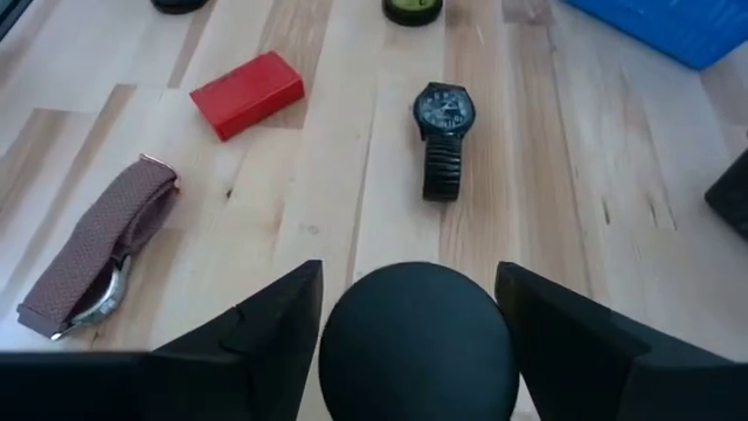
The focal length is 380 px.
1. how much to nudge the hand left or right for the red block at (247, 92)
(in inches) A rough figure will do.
3 inches to the left
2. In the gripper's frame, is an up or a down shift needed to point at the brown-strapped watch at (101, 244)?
down
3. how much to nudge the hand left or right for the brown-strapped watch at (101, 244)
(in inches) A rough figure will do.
6 inches to the left
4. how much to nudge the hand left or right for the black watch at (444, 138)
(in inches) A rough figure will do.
1 inch to the right
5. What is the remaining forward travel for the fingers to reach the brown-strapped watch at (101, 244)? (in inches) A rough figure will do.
3 inches
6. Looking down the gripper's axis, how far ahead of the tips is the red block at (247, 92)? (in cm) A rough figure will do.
15 centimeters
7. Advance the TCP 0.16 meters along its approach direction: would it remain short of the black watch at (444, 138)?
no
